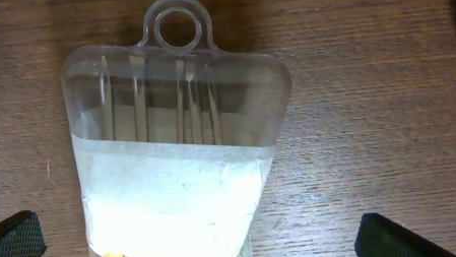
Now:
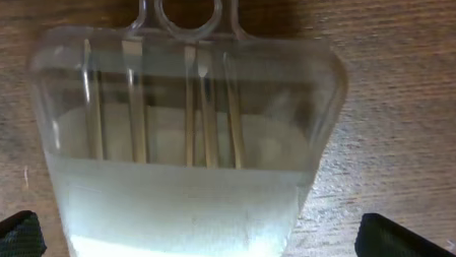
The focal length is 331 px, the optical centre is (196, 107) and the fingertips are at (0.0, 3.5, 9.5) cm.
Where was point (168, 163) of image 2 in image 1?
[164, 142]
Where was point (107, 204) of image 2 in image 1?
[119, 176]
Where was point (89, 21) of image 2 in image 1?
[104, 42]
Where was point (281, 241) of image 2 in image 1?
[250, 202]
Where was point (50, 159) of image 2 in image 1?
[77, 143]
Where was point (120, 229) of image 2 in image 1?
[128, 194]
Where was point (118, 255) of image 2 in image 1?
[125, 219]
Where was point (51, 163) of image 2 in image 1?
[77, 145]
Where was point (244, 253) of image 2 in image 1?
[221, 211]
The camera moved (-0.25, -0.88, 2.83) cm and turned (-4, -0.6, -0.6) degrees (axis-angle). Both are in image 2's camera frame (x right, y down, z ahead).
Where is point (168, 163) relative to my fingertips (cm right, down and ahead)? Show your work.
Same point in image 1: (164, 142)
Lens distortion: small
Corrected for the turn = (164, 142) rotated by (4, 0.6, 0.6) degrees = (167, 118)
Parallax in y = 118 - 163 = -45 px
Pixels from centre = 118 - 107 = 11 px
Depth = (focal length · move down - pixels from centre · move ahead) / parallax = (331 · (-0.88) - 11 · 2.83) / (-45) = (-291.28 - 31.13) / (-45) = -322.41 / (-45) = 7.2 cm
Right of the camera = (x - centre x) · depth / focal length = (168 - 196) · 7.2 / 331 = -0.6 cm
Down from the camera = (y - centre y) · depth / focal length = (163 - 107) · 7.2 / 331 = 1.2 cm
Offset = (right, down, depth) - fingertips = (-0.6, 1.2, 7.2) - (0.0, 3.5, 9.5) = (-0.6, -2.3, -2.3) cm
Would the fingertips close on that exact spot? no
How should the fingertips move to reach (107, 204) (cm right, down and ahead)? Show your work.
Same point in image 1: (119, 176)
Lens distortion: small
Corrected for the turn = (119, 176) rotated by (4, 0.6, 0.6) degrees = (123, 151)
Parallax in y = 151 - 204 = -53 px
Pixels from centre = 151 - 107 = 44 px
Depth = (focal length · move down - pixels from centre · move ahead) / parallax = (331 · (-0.88) - 44 · 2.83) / (-53) = (-291.28 - 124.52) / (-53) = -415.8 / (-53) = 7.8 cm
Right of the camera = (x - centre x) · depth / focal length = (107 - 196) · 7.8 / 331 = -2.1 cm
Down from the camera = (y - centre y) · depth / focal length = (204 - 107) · 7.8 / 331 = 2.3 cm
Offset = (right, down, depth) - fingertips = (-2.1, 2.3, 7.8) - (0.0, 3.5, 9.5) = (-2.1, -1.2, -1.7) cm
Would the fingertips close on that exact spot? maybe
